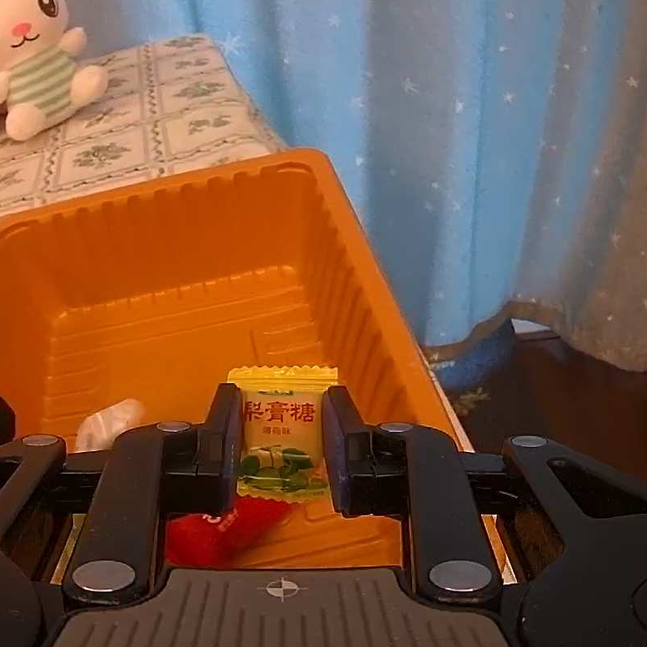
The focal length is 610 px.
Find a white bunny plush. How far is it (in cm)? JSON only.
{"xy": [23, 43], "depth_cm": 53.0}
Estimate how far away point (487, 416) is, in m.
1.133
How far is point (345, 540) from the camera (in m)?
0.245
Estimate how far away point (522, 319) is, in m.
1.272
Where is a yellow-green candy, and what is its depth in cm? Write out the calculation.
Pixel: (281, 437)
Edges: (282, 366), (282, 501)
Size in the image = 501 − 366 = 135 px
Real size ≈ 3.2 cm
Depth = focal length × real size ÷ size in the image = 610 × 3.2 ÷ 135 = 14.5 cm
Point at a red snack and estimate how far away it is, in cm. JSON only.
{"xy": [223, 531], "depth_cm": 22.6}
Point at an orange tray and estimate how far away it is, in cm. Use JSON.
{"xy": [162, 214], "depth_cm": 36.1}
